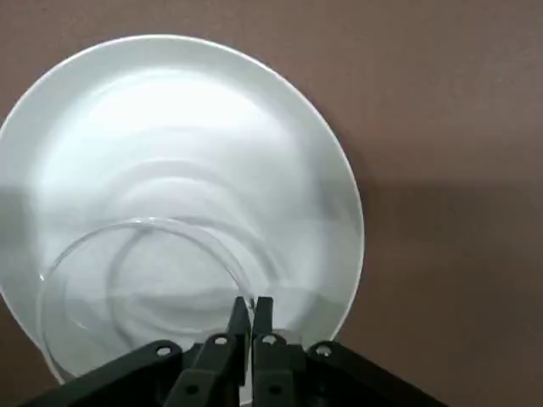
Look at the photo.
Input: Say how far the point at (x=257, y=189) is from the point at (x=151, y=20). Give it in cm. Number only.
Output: 9.7
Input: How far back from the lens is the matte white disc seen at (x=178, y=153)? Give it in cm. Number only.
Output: 16.5
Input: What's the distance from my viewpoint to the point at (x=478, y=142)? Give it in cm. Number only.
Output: 15.9
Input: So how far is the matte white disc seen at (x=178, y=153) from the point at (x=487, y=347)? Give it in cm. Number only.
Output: 19.6
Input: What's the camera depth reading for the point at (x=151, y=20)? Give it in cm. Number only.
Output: 15.9
